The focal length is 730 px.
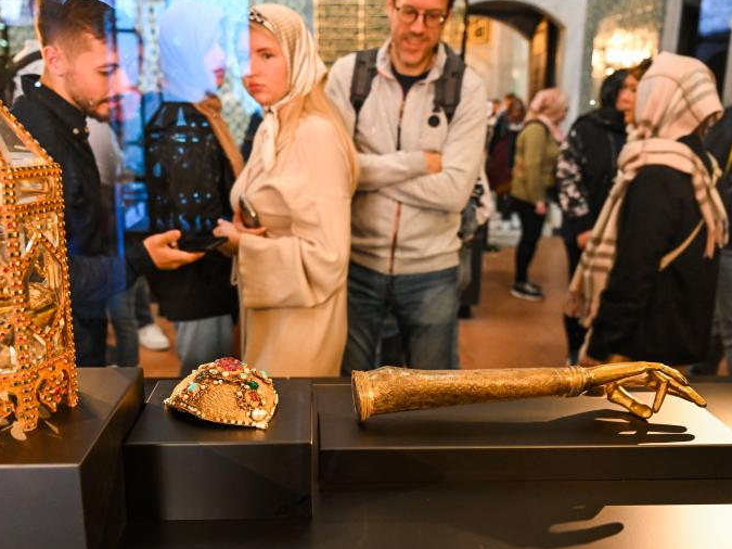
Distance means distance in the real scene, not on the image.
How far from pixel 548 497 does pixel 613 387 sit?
0.26 m

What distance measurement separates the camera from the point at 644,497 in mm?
1305

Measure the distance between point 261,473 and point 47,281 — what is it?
1.53ft

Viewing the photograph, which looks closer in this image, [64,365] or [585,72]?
[64,365]

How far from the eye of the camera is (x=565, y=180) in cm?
281

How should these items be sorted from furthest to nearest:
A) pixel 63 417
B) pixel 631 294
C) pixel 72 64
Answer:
pixel 631 294
pixel 72 64
pixel 63 417

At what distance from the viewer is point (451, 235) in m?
2.45

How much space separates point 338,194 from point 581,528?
1.23 metres

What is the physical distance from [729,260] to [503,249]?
2.91ft

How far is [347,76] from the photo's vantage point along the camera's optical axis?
2319 millimetres

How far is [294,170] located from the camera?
211 centimetres

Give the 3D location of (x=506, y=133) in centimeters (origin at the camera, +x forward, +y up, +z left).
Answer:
(295, 56, -56)

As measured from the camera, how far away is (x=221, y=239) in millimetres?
2249

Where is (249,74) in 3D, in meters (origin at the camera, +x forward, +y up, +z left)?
(2.19, 0.60, 0.35)

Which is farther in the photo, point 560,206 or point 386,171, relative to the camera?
point 560,206

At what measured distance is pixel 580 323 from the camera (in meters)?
2.85

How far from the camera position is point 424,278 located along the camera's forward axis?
95.6 inches

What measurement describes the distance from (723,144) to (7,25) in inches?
93.9

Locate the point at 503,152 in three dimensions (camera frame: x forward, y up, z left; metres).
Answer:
(3.01, 0.50, -0.56)

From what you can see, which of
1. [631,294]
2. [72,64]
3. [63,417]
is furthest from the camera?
[631,294]

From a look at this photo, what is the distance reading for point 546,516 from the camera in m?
1.23

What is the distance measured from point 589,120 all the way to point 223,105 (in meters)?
1.36

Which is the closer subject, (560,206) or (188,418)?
(188,418)
